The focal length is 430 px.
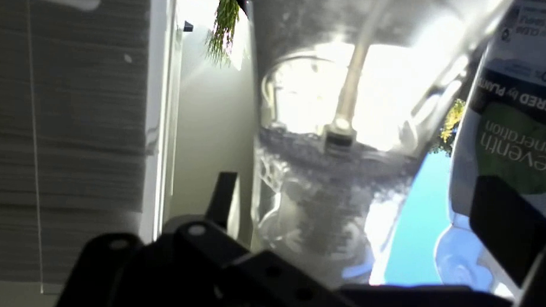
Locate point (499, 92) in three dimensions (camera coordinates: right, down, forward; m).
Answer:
(0.117, -0.032, 0.224)

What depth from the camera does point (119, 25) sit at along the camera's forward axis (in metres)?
0.167

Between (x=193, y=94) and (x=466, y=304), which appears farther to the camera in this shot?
(x=193, y=94)

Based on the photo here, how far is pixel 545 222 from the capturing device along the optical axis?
0.125m

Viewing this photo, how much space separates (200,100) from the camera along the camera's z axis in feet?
6.606

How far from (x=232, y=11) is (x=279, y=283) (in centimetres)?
152.1

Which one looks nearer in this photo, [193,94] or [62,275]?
[62,275]

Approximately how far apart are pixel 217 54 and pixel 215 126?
355 mm

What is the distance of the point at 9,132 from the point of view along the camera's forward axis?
178 mm

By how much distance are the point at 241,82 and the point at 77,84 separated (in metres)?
1.858

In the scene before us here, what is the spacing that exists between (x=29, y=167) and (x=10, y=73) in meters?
0.040

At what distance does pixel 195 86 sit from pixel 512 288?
1.843 metres

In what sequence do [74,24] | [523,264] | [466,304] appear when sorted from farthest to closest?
1. [74,24]
2. [523,264]
3. [466,304]

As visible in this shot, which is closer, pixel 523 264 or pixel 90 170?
pixel 523 264

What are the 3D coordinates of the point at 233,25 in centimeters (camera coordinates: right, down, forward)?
(-14.3, -46.5, 155.3)

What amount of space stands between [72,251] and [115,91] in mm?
79

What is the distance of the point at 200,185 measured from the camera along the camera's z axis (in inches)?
85.93

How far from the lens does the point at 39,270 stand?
0.666ft

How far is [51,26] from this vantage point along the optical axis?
163 mm

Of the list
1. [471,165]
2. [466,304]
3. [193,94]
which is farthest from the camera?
[193,94]

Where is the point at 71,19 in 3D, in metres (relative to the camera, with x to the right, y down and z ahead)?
(-0.077, -0.051, 0.163)

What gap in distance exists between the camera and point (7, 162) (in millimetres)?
183

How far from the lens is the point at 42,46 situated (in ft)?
0.545
